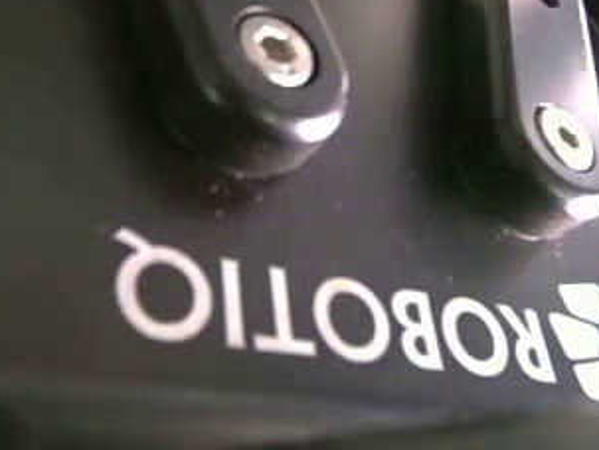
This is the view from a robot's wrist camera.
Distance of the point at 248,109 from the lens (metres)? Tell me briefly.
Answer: The point at 248,109 lies at roughly 0.067m from the camera.
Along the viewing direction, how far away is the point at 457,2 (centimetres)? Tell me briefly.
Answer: The camera is separated from the point at 457,2 by 10.3cm.
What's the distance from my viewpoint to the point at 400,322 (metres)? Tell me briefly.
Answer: From where the picture was taken, the point at 400,322 is about 0.075m away.
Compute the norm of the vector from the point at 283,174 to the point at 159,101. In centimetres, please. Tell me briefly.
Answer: From the point at 283,174 to the point at 159,101 it is 1.4cm.
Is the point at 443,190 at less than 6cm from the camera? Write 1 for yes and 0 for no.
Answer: 0
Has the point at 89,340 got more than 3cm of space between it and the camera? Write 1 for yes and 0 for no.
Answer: 1
